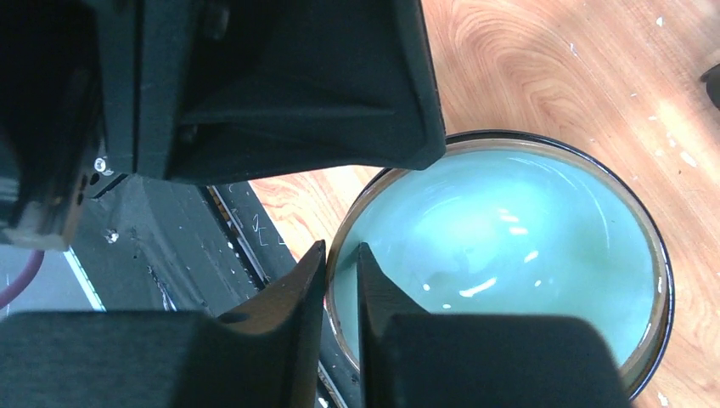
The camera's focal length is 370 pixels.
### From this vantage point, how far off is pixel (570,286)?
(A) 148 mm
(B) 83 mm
A

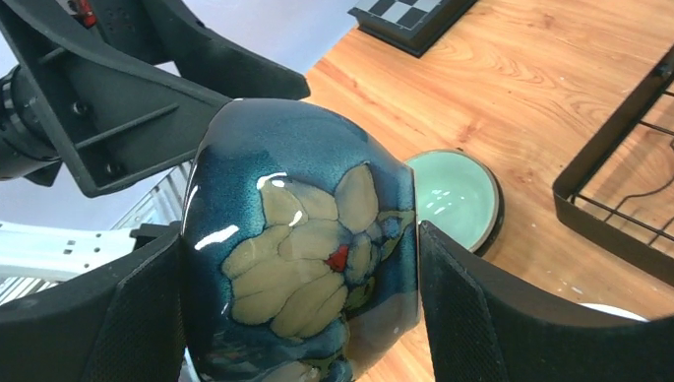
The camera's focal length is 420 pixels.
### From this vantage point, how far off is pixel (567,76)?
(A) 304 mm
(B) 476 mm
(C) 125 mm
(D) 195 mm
B

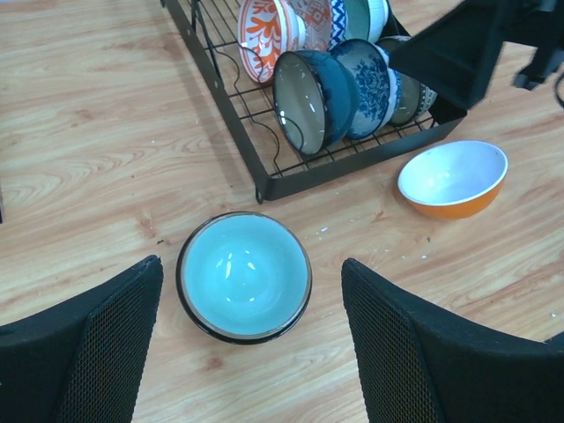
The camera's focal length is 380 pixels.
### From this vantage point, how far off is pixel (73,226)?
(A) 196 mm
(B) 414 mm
B

